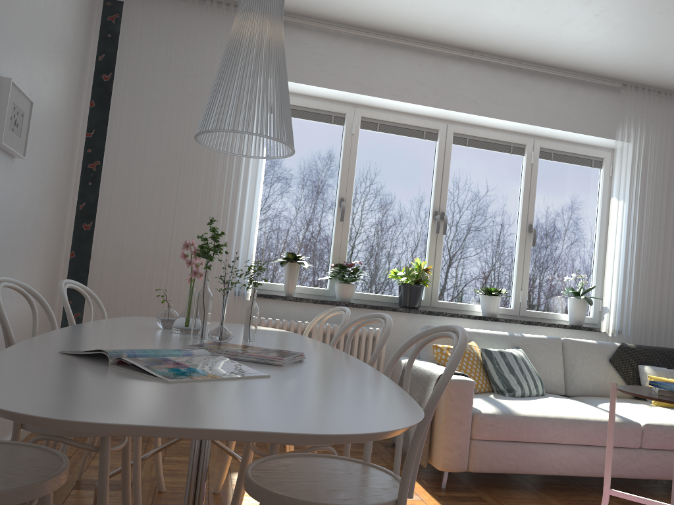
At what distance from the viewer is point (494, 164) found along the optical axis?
473 cm

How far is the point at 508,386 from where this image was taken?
11.8ft

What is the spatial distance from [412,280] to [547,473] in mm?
1562

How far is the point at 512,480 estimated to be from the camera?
343 cm

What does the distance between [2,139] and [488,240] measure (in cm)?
348

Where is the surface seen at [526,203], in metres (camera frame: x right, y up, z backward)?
(1.54, 0.48, -4.73)

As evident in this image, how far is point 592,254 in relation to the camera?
489cm

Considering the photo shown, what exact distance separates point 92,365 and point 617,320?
4.29 metres

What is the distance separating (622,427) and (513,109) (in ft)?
8.01

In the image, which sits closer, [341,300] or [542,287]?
[341,300]

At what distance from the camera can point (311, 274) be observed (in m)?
4.37

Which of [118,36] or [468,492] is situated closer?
[468,492]

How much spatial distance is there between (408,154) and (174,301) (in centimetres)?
209

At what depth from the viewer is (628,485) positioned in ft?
11.7

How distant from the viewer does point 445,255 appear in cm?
461

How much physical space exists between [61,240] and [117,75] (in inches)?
45.0

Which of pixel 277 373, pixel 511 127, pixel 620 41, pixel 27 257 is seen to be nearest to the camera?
pixel 277 373

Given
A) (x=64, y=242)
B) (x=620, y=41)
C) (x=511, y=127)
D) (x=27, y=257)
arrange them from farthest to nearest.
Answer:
(x=511, y=127), (x=620, y=41), (x=64, y=242), (x=27, y=257)

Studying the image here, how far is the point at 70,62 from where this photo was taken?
133 inches

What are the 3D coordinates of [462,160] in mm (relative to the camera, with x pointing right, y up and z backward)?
(1002, 815, -4664)

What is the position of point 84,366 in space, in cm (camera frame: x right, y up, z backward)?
(-50, -21, -115)

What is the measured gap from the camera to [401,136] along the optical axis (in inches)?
180

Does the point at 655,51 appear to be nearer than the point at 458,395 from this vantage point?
No
